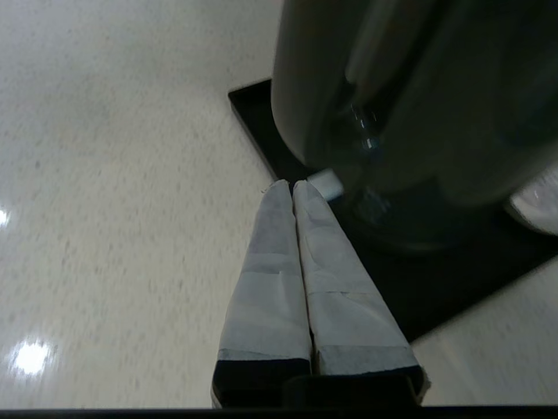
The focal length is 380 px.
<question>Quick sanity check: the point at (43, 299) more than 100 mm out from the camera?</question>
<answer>yep</answer>
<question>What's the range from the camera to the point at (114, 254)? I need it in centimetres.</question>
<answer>27.2 cm.</answer>
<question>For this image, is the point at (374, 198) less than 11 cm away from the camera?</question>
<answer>nope</answer>
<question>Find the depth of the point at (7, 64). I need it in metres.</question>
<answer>0.347 m, roughly.</answer>
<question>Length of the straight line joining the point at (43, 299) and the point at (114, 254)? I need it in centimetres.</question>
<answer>About 5.5 cm, straight-line.</answer>
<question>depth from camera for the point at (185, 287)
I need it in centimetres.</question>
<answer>Around 26.6 cm.</answer>
